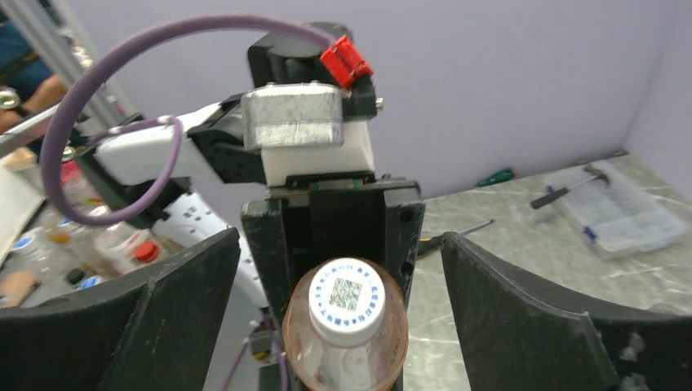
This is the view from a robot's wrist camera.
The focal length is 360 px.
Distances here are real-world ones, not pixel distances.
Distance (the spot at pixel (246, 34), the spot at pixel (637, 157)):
0.85 metres.
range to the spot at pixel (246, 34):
0.58 metres.
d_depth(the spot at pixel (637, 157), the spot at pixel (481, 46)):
0.14 metres.
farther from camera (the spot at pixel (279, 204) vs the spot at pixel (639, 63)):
The spot at pixel (639, 63).
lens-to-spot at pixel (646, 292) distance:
0.56 metres.
